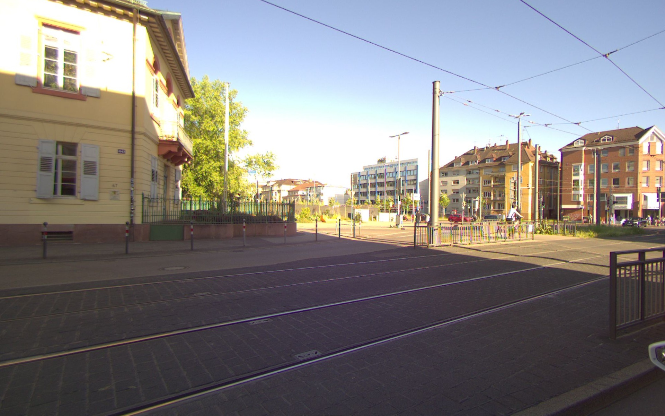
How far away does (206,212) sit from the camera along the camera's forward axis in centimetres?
1606

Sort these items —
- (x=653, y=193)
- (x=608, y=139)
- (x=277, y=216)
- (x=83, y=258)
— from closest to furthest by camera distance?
(x=83, y=258) < (x=277, y=216) < (x=653, y=193) < (x=608, y=139)

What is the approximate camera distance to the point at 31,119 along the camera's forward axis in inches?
476

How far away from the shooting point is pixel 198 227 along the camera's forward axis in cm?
1522

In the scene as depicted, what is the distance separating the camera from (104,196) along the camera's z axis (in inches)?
525

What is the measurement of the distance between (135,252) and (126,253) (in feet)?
0.78

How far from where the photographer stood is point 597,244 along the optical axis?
14.9m

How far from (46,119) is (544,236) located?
23.3 metres

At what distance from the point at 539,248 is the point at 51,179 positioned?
18.3 m

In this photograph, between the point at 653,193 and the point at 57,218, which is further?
the point at 653,193

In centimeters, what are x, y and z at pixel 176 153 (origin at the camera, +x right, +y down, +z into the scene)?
(-897, -309, 1929)

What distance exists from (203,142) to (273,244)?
41065mm

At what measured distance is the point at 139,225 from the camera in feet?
45.7

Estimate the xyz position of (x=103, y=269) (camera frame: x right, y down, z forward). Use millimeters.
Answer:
(-5375, 1320, 7905)

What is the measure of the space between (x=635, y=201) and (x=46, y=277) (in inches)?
3726

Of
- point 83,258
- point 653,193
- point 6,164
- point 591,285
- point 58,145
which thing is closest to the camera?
point 591,285

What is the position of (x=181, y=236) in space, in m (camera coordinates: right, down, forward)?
(-6.69, 1.09, 14.86)

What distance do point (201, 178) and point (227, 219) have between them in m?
41.8

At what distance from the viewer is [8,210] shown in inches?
466

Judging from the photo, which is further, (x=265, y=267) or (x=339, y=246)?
(x=339, y=246)

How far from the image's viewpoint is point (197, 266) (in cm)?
825

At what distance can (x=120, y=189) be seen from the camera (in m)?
13.6

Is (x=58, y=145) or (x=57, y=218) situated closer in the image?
(x=57, y=218)
